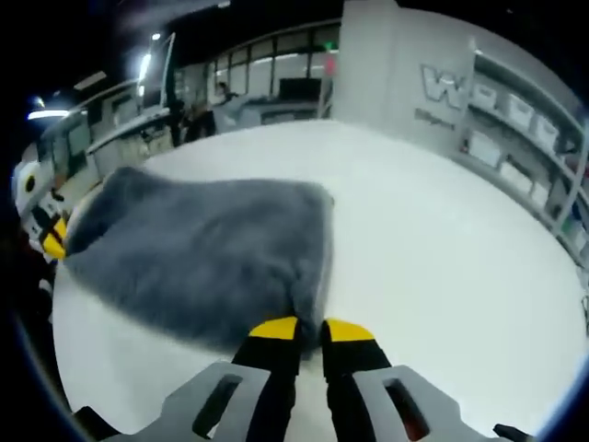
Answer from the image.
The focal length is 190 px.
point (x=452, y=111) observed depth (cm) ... 151
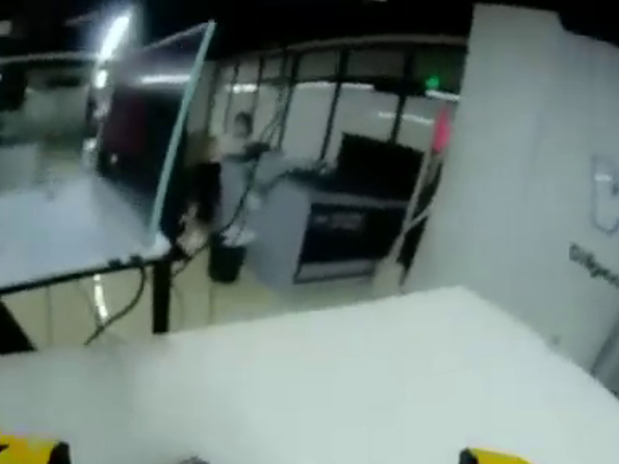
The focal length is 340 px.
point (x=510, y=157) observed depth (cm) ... 213
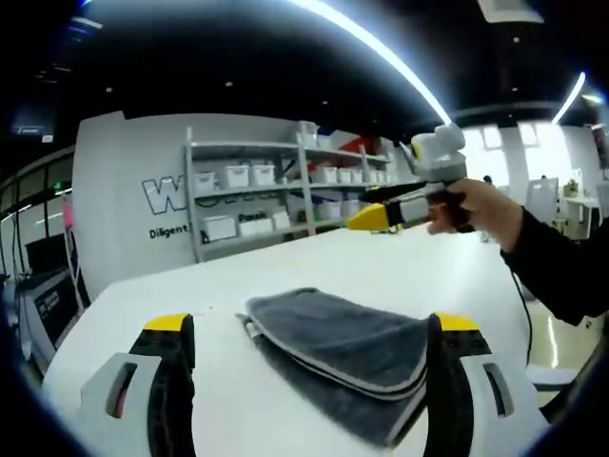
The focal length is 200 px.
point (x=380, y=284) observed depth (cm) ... 47
